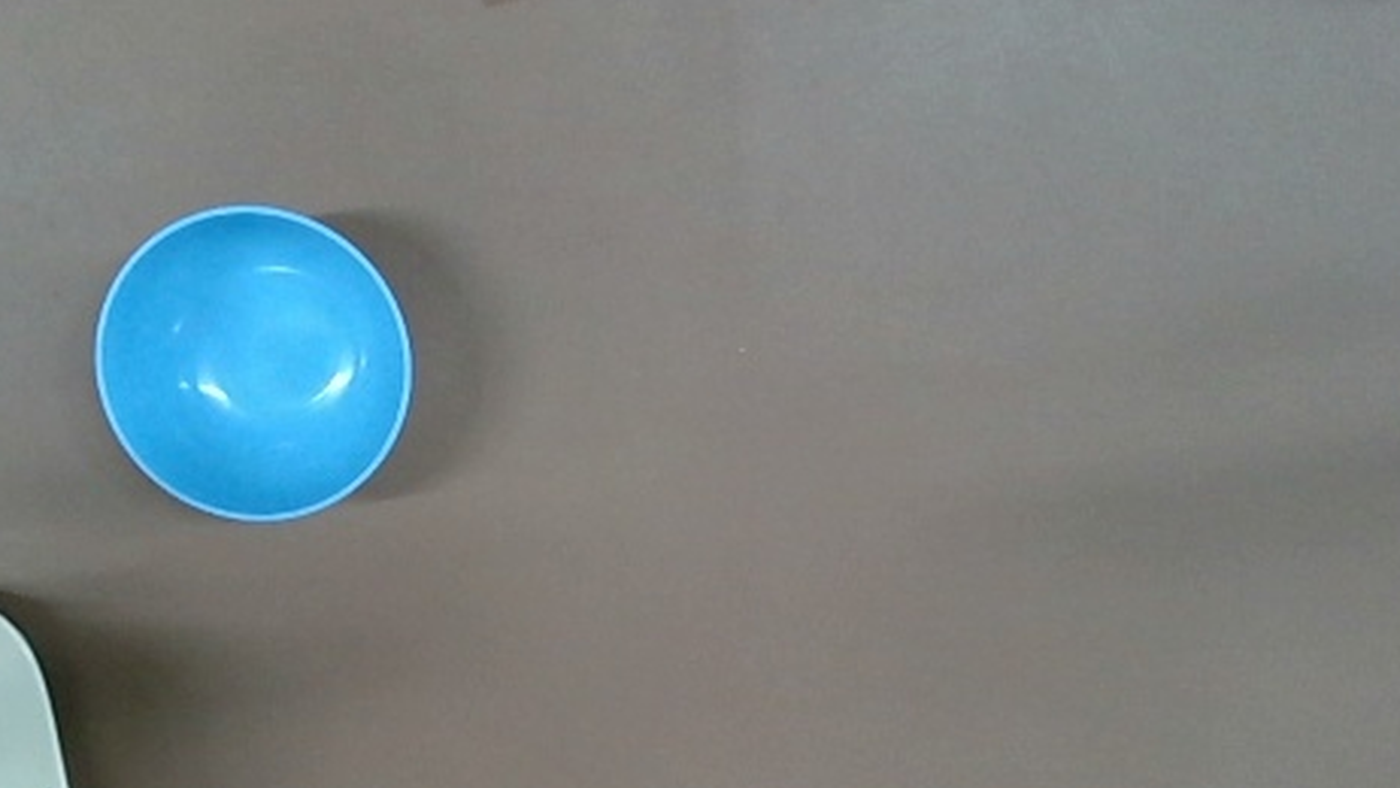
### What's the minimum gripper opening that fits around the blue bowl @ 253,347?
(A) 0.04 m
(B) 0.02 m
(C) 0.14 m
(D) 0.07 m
(C) 0.14 m

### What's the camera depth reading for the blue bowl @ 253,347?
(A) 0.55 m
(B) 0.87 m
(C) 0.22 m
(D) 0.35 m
(A) 0.55 m

